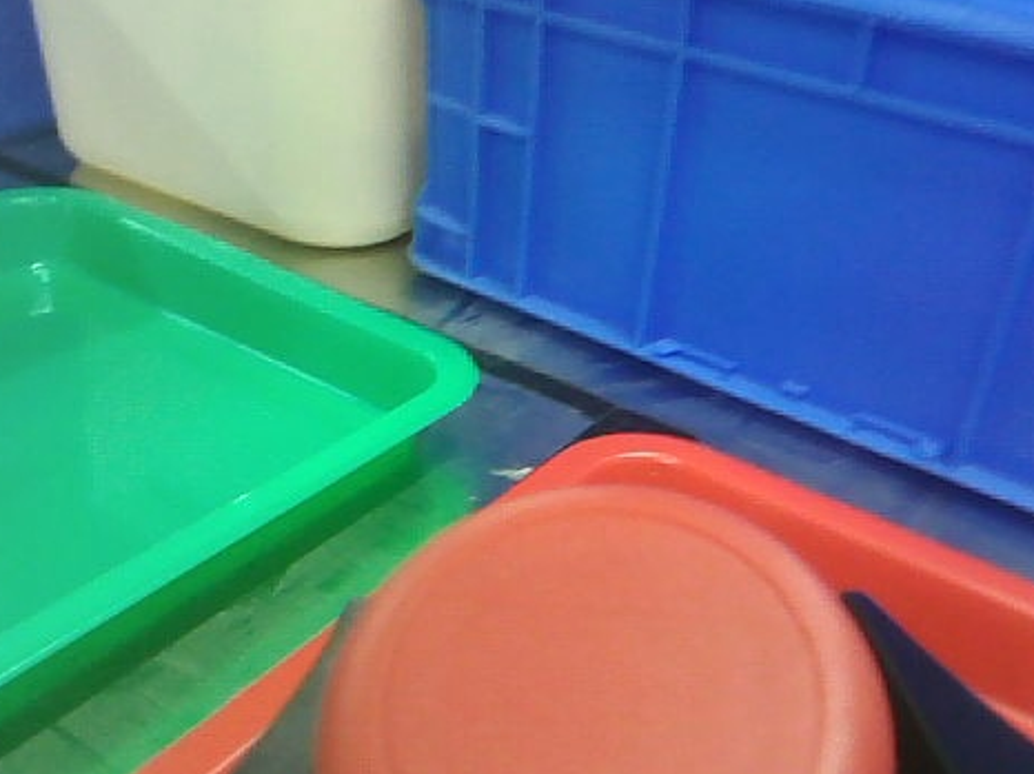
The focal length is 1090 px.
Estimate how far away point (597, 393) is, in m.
0.445
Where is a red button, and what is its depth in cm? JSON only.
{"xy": [609, 730], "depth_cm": 7.6}
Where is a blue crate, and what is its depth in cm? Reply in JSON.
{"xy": [948, 185], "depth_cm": 37.1}
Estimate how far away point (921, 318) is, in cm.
39.5
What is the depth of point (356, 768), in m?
0.074
